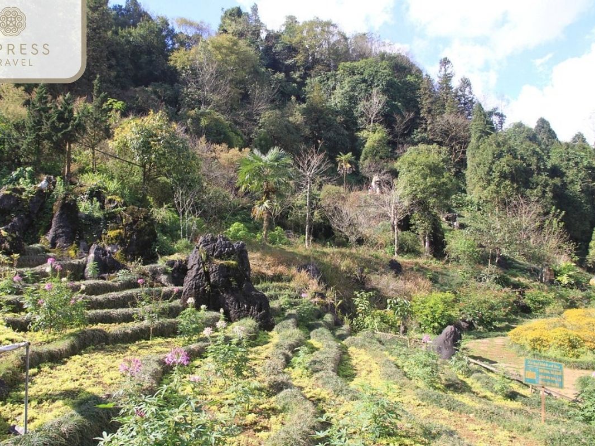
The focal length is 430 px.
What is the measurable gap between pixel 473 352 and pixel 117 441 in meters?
9.77

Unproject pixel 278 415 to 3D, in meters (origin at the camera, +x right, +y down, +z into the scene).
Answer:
(-0.22, 2.19, 4.84)

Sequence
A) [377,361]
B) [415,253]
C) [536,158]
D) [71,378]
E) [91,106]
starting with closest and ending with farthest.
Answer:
[71,378] → [377,361] → [91,106] → [415,253] → [536,158]

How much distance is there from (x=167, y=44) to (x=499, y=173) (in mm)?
26325

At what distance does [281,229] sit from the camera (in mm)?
18144

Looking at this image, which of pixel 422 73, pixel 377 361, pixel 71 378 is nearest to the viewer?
pixel 71 378

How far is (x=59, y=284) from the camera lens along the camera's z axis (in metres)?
6.45

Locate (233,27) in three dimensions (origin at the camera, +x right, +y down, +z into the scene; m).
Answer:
(-5.82, -17.74, 38.45)

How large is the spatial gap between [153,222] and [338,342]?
6.09 meters

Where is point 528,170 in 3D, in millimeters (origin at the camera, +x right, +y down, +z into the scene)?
(15220, -3432, 28502)

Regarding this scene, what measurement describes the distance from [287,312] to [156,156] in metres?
7.65

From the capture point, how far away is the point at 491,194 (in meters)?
27.0

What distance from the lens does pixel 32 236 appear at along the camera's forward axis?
11.1 meters

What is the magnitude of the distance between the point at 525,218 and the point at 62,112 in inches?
797

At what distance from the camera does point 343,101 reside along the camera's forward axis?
115 feet

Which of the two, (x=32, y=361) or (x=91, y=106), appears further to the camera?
(x=91, y=106)

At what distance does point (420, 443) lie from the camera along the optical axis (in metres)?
4.41

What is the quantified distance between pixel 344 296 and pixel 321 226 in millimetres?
7764

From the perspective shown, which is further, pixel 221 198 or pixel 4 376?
pixel 221 198

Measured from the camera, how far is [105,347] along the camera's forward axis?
642cm

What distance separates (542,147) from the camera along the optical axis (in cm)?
4032

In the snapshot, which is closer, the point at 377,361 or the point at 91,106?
the point at 377,361

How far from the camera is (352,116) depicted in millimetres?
35009
